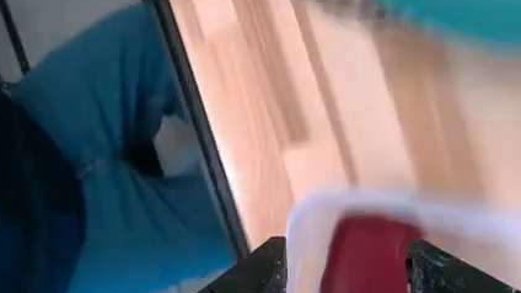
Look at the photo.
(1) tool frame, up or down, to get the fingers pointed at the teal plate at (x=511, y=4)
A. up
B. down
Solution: A.
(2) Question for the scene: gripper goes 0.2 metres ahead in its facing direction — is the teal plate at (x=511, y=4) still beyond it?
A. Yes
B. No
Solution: B.
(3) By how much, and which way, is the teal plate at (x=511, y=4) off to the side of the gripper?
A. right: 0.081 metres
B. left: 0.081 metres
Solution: A.
